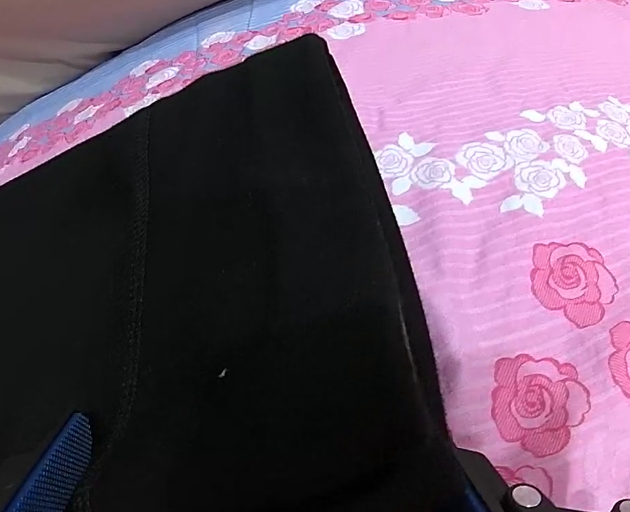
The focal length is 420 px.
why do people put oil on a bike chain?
it cuts down friction and helps keep the chain from rusting.
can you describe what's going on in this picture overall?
a dark piece of clothing or fabric with a stitched seam is laid out on a bright floral sheet. parts of what looks like the gripper poke in at the bottom edge, and there's a beige area in the top left corner.
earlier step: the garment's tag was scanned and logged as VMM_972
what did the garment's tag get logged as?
VMM_972
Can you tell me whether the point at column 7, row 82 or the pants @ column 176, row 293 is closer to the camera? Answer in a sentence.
It looks like the pants @ column 176, row 293 is nearer.
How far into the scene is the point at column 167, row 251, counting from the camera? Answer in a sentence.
It's 117 mm away.
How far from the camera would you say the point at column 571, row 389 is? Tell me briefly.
Maybe 110 mm.
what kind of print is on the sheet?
roses and leaves
